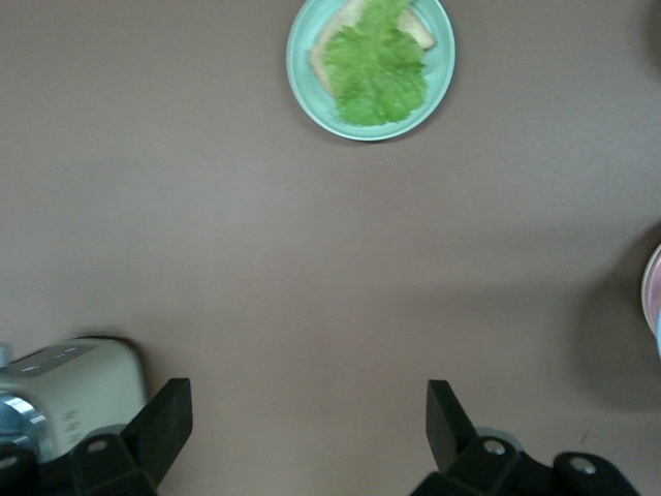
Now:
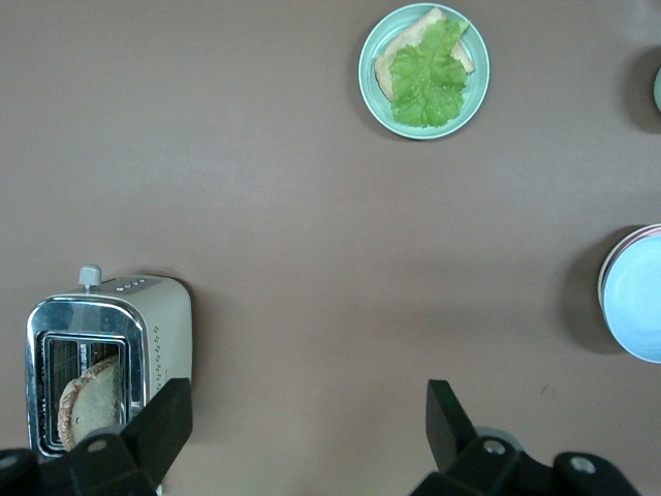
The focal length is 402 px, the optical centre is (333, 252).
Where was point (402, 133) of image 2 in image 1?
[354, 137]
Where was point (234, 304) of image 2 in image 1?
[188, 361]
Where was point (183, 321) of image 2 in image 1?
[125, 390]
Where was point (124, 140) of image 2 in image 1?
[45, 188]
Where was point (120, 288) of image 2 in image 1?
[30, 367]
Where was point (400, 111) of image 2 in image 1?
[347, 109]
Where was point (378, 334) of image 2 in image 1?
[359, 382]
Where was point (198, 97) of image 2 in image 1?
[116, 129]
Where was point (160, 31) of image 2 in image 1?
[65, 60]
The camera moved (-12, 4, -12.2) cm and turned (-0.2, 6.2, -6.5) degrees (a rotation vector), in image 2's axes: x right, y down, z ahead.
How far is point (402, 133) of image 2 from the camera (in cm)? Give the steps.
Same point in image 1: (354, 137)
Lens distortion: small
Without the rotation = (354, 137) rotated by (0.2, -6.2, 6.5) degrees = (324, 136)
Shift in x = 324 - 402 = -78 px
Pixels from centre = 324 - 333 = -9 px
Depth = (focal length · move right - pixels from centre · move ahead) / shift = (402 · (-12) - (-9) · (-12.2)) / (-78) = (-4824 - 109.8) / (-78) = -4933.8 / (-78) = 63.3 cm
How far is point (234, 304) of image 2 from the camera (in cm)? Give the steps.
Same point in image 1: (188, 361)
Lens distortion: small
Without the rotation = (188, 361) rotated by (0.2, -6.2, 6.5) degrees = (125, 344)
Shift in x = 125 - 234 = -109 px
Pixels from centre = 125 - 333 = -208 px
Depth = (focal length · move right - pixels from centre · move ahead) / shift = (402 · (-12) - (-208) · (-12.2)) / (-109) = (-4824 - 2537.6) / (-109) = -7361.6 / (-109) = 67.5 cm
